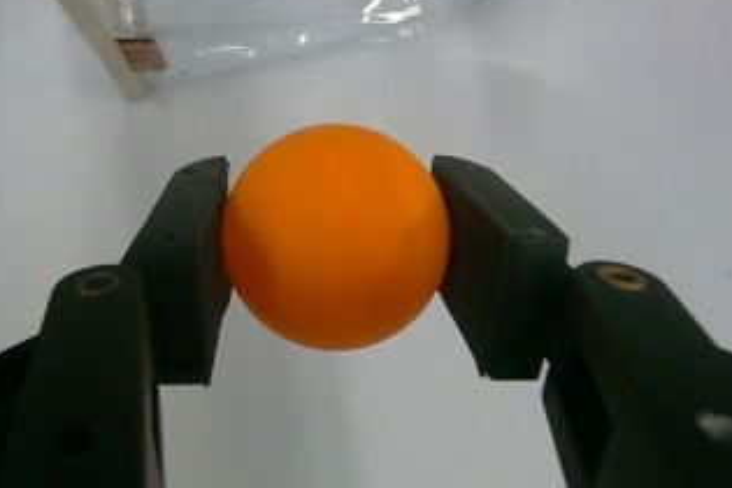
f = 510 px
**Question:** With the gripper opened to 2.9 cm, will the orange ball fit between the fingers? Write 1 for yes and 0 for no.
**Answer:** 0

